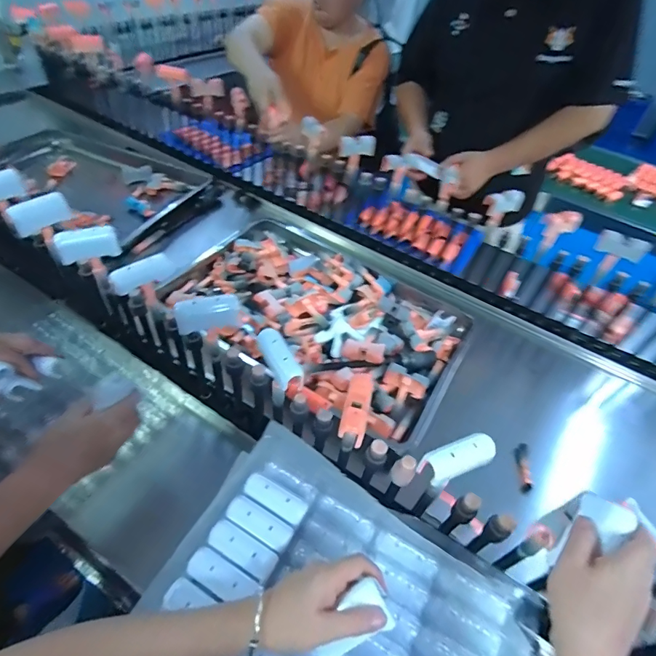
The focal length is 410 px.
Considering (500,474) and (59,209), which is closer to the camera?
(59,209)

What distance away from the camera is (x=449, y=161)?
103.1 cm

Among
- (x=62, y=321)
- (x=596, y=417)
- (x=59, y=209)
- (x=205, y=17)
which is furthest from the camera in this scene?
(x=205, y=17)

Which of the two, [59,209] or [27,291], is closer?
[59,209]

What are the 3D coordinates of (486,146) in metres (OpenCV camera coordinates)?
(0.395, -0.453, 1.030)

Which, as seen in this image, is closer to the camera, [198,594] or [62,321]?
[198,594]

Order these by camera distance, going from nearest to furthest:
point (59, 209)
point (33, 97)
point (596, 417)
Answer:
1. point (59, 209)
2. point (596, 417)
3. point (33, 97)

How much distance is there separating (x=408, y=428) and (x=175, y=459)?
393 millimetres

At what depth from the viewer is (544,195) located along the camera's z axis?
1.653m

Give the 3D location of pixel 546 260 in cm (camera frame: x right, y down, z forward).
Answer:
(46.1, -14.3, 86.9)

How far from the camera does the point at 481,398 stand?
1.061 metres

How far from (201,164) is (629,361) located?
1.264m

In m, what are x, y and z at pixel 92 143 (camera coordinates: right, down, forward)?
(-0.786, -0.616, 1.376)

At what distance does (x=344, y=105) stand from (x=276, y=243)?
1.838 feet

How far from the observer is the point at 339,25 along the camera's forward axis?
1147mm

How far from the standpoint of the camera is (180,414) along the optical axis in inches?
26.60

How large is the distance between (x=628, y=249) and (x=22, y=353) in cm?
103.1

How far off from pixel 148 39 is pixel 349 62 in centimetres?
93.2

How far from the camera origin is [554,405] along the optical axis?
38.41 inches

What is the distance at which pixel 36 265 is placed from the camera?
86.4cm

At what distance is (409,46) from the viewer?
3.895 feet

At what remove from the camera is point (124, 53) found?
5.154 ft

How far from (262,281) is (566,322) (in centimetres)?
68.7
